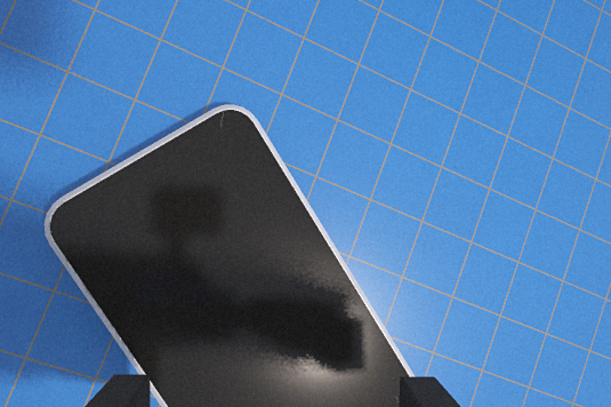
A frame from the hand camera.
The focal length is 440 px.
[request] Which is closer, the phone or the spot at pixel [160, 143], to the gripper fingertips?
[reply] phone
